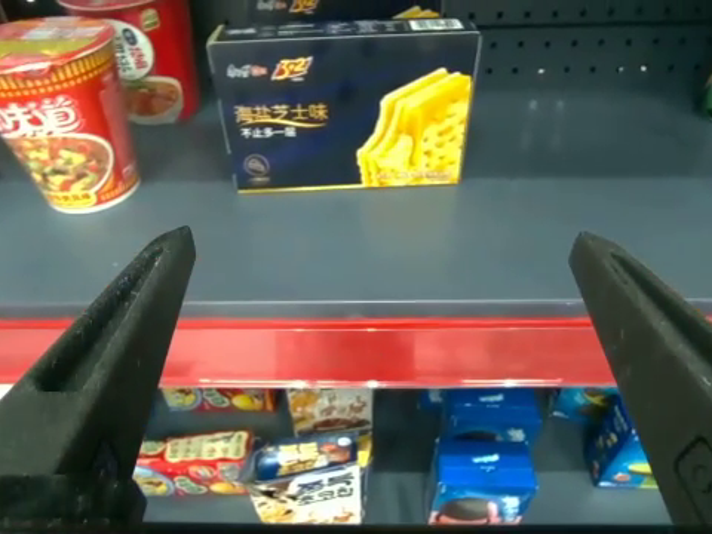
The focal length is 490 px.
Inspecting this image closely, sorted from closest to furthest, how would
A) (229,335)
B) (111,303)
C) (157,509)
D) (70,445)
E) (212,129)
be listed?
(70,445)
(111,303)
(229,335)
(212,129)
(157,509)

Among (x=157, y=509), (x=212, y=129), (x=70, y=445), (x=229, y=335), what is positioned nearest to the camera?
(x=70, y=445)

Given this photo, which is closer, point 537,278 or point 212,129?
point 537,278

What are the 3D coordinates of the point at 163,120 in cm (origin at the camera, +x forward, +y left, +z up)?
(38.8, 15.2, 11.7)

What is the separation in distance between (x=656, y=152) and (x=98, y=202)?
0.394 meters

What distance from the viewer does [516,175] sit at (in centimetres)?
34.5

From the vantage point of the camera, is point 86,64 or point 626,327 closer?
point 626,327

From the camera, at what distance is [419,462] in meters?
0.578

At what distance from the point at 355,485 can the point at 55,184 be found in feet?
1.131

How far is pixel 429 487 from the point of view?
0.511 metres

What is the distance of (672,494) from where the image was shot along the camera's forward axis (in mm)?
85

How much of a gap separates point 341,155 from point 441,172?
0.068 metres

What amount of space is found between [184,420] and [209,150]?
39.1cm

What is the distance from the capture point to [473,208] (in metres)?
0.316

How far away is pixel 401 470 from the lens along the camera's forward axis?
0.570 meters

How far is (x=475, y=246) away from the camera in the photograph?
0.289m

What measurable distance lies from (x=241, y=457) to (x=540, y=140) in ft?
1.344

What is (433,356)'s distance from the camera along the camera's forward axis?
0.255 metres

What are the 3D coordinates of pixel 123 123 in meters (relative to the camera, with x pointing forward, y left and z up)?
(0.298, 0.142, 0.088)

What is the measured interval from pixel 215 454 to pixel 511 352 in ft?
1.203

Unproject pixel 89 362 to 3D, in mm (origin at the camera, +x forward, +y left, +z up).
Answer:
(84, 46, -17)

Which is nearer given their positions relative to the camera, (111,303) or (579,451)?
(111,303)

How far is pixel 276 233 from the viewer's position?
29.3cm
